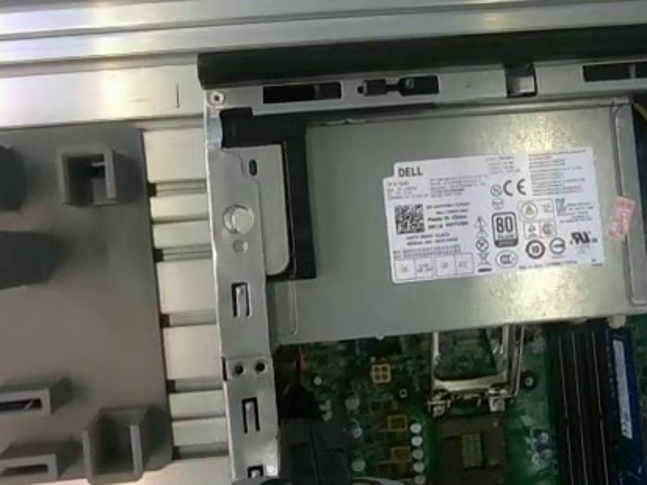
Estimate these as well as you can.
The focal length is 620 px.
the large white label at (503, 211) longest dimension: 7.6 cm
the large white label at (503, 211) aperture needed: 4.1 cm
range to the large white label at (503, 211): 22.2 cm
